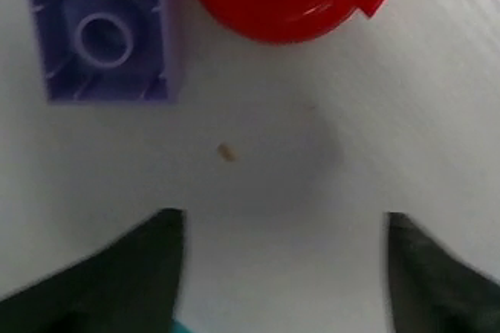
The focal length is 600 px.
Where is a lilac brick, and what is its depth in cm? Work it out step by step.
Pixel: (103, 12)
Endpoints: (37, 31), (176, 31)
Span in pixels = 176 - 37 = 139 px
Physical span ~ 3.2 cm
Depth = focal length * physical span / span in pixels = 600 * 3.2 / 139 = 13.8 cm
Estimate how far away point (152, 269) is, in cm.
12.0
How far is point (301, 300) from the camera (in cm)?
20.6
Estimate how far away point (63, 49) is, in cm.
14.5
